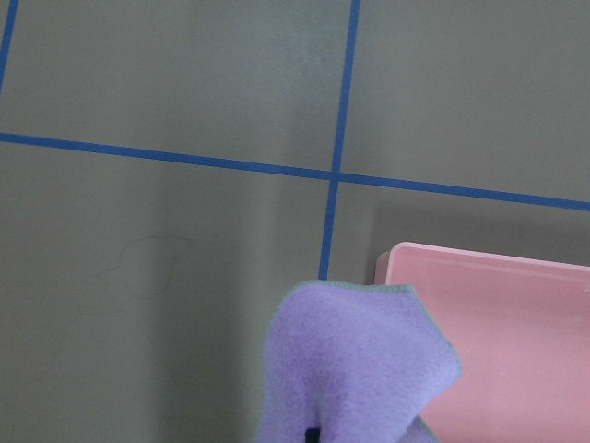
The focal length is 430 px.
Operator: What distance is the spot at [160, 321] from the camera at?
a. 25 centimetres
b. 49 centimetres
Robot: b
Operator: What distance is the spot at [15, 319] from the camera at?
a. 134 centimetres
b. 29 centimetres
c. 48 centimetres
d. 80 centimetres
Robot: c
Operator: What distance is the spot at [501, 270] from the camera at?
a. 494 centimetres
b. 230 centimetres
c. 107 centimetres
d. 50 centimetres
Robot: d
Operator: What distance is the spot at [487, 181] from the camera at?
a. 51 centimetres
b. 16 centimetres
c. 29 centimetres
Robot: a
